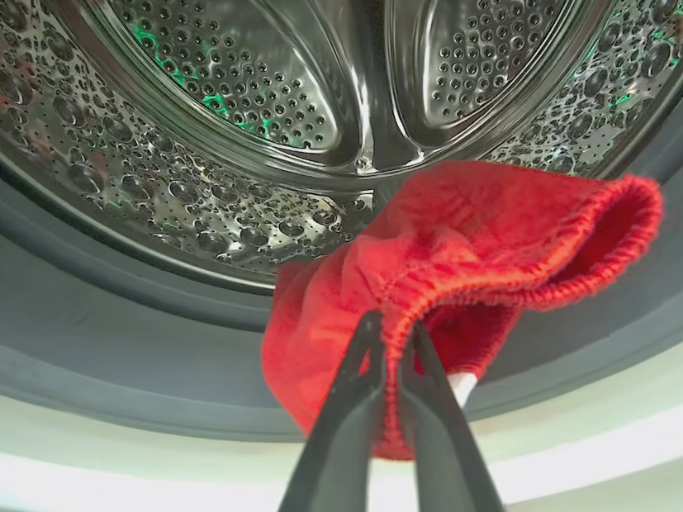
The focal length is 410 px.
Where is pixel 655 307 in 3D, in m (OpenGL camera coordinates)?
(0.105, -0.018, -0.121)

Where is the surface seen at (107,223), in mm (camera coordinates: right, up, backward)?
(-102, 14, -189)

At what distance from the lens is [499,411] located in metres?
0.15

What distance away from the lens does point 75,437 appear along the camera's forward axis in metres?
0.17

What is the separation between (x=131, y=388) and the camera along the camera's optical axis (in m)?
0.15

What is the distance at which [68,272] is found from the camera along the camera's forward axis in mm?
163

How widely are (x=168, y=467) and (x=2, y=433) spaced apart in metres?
0.07

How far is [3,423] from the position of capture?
0.16 metres

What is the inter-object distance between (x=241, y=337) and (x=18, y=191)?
10.0 centimetres

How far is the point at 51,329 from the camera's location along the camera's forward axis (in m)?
0.14

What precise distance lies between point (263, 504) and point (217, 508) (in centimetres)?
2.3

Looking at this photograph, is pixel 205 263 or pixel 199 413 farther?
pixel 205 263

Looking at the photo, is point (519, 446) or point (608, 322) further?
point (519, 446)

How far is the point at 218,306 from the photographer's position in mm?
193

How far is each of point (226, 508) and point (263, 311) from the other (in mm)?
104

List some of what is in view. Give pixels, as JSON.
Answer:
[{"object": "grey ring", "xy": [34, 314]}, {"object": "red cloth", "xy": [464, 230]}, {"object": "shiny drum", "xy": [242, 92]}]

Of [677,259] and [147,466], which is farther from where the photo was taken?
[147,466]

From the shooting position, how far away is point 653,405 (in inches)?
5.75
